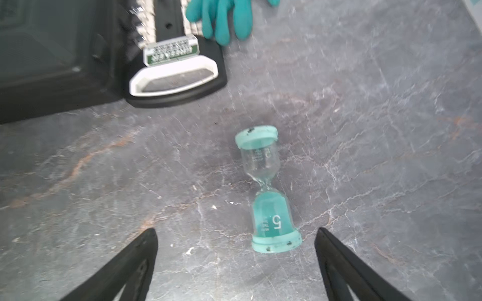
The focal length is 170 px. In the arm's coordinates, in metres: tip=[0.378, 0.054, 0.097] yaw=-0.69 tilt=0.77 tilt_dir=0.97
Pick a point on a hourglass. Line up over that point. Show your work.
Hourglass: pixel (265, 190)
Going straight down, the gripper lands at: (244, 224)
Gap right in the image ≈ 0.021 m
Gap up in the image ≈ 0.031 m
Image right, in the arm's axes = (cos(yaw), sin(yaw)) = (cos(-0.69), sin(-0.69)) = (0.771, -0.637)
Image up, in the arm's axes = (-sin(yaw), cos(yaw)) = (0.637, 0.771)
Move = gap right · image right + gap up · image up = 0.021 · (0.771, -0.637) + 0.031 · (0.637, 0.771) = (0.036, 0.011) m
Target = tip + move = (0.378, 0.054) + (0.036, 0.011) = (0.414, 0.065) m
Length of the move = √(0.036² + 0.011²) = 0.038 m
Lined up to begin with (within 0.02 m)? 0.038 ≥ 0.02, so no
